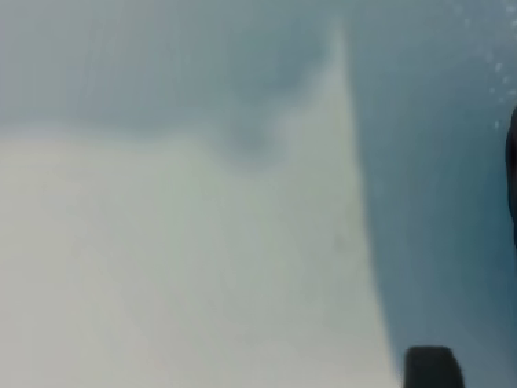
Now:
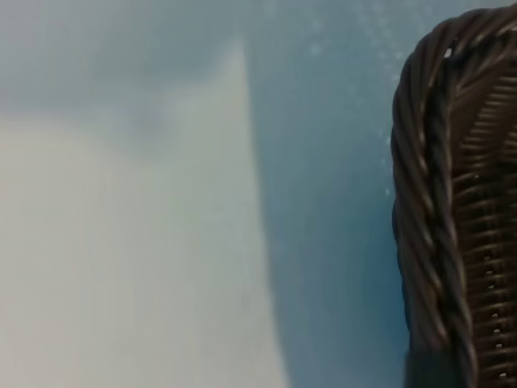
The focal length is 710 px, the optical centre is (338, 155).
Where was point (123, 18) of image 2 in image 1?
out of view
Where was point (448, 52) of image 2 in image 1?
out of view
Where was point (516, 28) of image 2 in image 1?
out of view
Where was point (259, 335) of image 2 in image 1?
[358, 279]
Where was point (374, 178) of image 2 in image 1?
[483, 108]
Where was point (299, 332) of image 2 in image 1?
[401, 277]
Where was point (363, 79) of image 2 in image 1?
out of view
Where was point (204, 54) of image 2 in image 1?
out of view
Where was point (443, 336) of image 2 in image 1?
out of view
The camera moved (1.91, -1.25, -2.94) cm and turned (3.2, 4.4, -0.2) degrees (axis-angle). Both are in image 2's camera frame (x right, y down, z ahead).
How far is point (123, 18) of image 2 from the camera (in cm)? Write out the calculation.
Match in image 1: out of view, so can't triangulate
Depth by eye ≈ 28.9 cm
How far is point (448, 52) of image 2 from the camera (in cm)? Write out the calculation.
Match in image 1: out of view, so can't triangulate
Depth by eye ≈ 23.3 cm
